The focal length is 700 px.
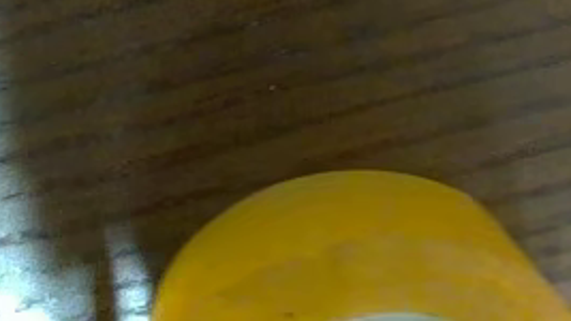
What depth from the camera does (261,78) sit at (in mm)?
89

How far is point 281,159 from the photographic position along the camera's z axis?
0.307 ft

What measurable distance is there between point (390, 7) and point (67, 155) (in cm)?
4.6

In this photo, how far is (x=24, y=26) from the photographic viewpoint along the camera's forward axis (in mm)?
84

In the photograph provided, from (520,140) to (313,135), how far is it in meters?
0.03

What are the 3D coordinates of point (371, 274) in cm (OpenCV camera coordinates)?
(0.9, 1.3, 8.2)

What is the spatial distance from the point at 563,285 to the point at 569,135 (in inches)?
0.90

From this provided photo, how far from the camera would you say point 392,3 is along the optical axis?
87 millimetres

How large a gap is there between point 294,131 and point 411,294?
25mm

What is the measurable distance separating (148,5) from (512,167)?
0.173 feet

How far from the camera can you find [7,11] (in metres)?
0.08

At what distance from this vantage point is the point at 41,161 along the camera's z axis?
90 millimetres

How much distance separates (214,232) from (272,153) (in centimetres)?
1.3

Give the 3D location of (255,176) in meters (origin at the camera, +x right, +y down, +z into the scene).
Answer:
(-0.004, 0.002, 0.094)

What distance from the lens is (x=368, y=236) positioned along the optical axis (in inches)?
3.25

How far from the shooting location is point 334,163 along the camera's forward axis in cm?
9.4

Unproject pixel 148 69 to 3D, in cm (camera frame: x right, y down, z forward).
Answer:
(-1.8, -1.2, 8.7)

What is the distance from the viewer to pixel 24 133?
0.09 m
